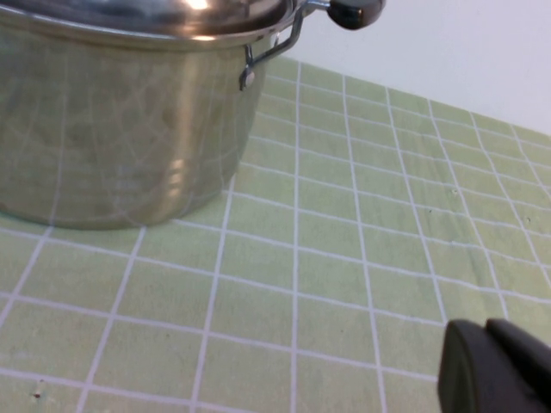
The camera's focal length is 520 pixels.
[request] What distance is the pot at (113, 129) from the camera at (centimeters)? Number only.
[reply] 26.8
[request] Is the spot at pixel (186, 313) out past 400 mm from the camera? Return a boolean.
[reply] False
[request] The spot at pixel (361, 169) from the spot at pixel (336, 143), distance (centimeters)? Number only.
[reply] 3.7
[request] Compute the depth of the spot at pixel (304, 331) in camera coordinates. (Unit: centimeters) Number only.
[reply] 30.5
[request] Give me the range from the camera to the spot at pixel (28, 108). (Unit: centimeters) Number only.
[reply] 25.6
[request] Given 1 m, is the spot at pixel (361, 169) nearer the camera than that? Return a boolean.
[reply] True
